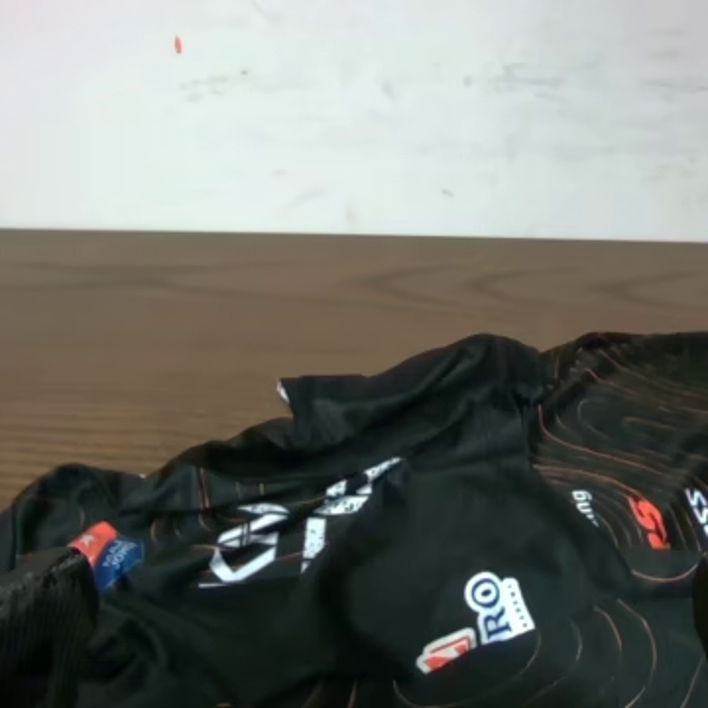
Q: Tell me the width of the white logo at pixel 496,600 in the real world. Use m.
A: 0.022m
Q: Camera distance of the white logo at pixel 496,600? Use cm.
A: 27.7cm
